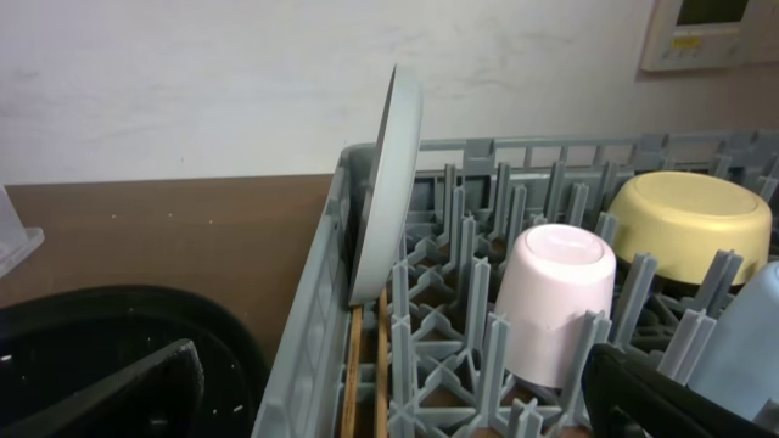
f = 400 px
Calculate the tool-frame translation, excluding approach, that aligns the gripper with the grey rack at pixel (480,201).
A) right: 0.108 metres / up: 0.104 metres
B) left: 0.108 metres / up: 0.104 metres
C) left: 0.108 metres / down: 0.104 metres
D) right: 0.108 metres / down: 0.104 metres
D
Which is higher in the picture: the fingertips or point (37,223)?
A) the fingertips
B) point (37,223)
B
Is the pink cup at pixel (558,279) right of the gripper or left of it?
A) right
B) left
A
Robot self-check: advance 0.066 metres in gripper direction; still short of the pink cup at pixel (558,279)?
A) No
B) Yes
B
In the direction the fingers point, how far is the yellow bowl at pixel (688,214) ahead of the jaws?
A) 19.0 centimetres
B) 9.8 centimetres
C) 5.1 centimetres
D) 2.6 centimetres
A
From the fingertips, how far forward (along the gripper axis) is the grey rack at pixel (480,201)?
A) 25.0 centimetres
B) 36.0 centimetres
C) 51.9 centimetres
B
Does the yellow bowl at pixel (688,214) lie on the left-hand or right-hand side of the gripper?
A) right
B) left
A
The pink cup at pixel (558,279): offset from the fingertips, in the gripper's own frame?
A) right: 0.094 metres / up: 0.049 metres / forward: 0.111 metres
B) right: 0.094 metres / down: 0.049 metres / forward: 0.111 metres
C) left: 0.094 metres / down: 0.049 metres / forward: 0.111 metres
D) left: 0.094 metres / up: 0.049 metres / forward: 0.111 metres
B
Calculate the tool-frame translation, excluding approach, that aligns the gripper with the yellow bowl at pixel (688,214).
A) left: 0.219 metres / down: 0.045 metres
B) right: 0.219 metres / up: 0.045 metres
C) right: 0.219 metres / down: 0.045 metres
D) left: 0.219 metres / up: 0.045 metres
C
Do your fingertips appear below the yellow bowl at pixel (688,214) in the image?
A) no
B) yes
B
